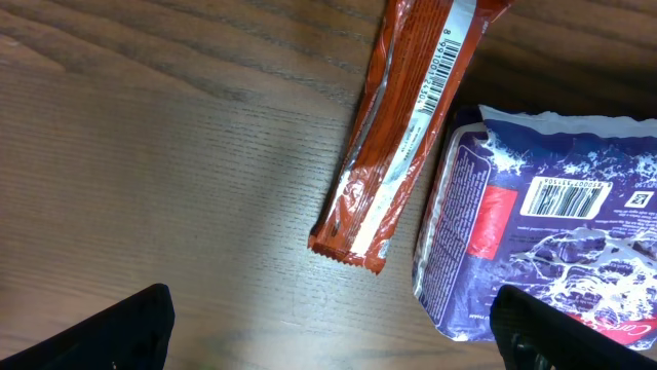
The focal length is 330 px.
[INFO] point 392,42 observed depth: 6 inches
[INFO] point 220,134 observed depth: 8 inches
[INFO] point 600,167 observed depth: 5 inches
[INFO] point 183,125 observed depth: 8 inches
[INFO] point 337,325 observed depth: 11 inches
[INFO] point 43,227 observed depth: 9 inches
